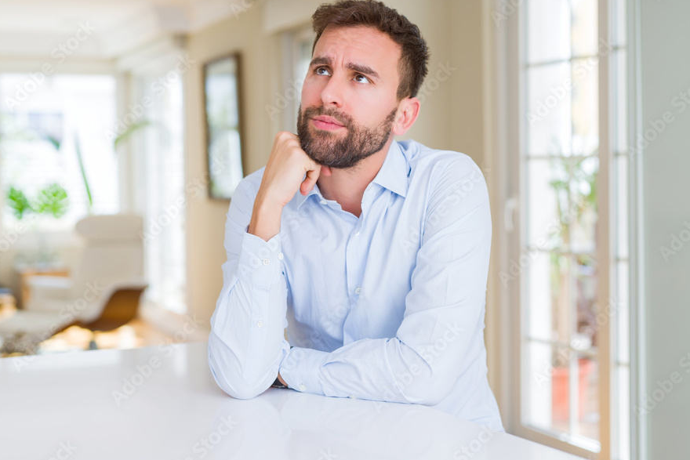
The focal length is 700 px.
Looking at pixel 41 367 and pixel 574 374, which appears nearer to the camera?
pixel 41 367

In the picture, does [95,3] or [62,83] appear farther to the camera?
[62,83]

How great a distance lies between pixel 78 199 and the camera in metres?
7.28

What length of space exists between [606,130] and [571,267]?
63 centimetres

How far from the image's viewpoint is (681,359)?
2002 millimetres

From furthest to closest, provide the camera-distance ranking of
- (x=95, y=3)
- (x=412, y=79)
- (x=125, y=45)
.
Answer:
(x=125, y=45) → (x=95, y=3) → (x=412, y=79)

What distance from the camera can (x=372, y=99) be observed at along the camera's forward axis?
56.8 inches

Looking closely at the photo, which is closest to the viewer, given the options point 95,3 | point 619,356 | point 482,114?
point 619,356

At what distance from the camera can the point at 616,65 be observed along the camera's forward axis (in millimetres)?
2605

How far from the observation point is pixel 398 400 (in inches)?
45.6

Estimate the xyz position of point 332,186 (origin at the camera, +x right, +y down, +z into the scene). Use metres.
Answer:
(-0.03, -0.10, 1.54)

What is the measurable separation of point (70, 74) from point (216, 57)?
2593mm

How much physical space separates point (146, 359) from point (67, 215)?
254 inches

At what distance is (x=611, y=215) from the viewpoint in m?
2.63

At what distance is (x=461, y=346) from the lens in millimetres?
1222

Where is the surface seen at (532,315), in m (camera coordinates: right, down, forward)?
(0.83, 0.38, 3.07)

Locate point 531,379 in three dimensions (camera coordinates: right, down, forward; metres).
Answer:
(0.83, 0.67, 3.10)

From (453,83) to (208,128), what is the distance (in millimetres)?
2825

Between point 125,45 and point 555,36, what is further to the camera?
point 125,45

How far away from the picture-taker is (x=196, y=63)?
590 centimetres

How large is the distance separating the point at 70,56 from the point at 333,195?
6618mm

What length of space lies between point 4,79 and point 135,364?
6613 mm

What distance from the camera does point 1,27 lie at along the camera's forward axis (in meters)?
6.74
